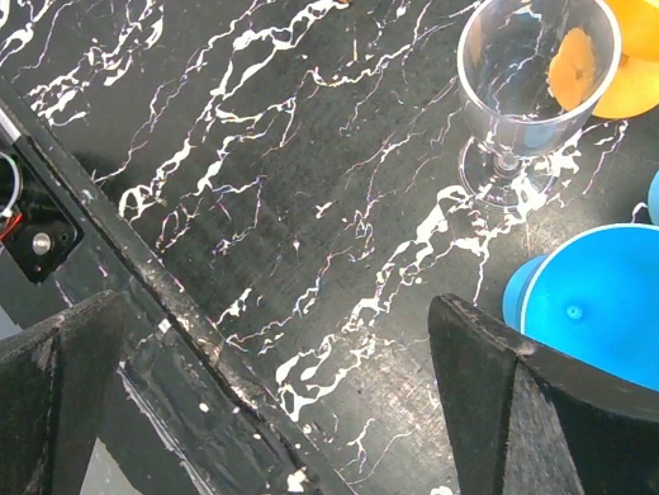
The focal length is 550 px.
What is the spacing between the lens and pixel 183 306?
462 millimetres

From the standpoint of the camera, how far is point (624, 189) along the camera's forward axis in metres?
0.377

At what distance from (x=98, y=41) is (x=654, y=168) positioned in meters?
0.468

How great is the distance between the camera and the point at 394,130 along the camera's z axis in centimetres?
41.9

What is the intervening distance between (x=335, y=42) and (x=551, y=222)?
0.703 feet

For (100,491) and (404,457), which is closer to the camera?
(404,457)

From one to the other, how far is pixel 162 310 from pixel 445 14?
0.329 meters

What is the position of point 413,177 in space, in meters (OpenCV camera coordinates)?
(0.062, -0.053, 0.413)

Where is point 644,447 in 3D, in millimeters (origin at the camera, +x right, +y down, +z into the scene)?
(34, 21, 60)

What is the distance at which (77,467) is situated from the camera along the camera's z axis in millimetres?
117

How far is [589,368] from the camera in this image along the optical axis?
0.094m

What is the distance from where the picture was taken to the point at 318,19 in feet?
1.442

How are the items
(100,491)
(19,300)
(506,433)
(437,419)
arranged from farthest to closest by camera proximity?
(19,300)
(100,491)
(437,419)
(506,433)

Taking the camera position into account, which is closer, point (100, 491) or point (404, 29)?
point (404, 29)

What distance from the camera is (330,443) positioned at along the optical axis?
0.419m

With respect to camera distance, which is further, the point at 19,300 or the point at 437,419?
the point at 19,300

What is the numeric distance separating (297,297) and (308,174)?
9.7 centimetres

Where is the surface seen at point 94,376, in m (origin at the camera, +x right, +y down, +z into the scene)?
(-0.055, 0.030, 0.126)

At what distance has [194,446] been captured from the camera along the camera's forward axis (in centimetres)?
44.9

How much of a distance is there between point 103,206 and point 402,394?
0.999 feet

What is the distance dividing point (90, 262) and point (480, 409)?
1.478 feet

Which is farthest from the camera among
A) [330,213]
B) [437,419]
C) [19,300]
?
[19,300]

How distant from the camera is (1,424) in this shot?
0.282ft
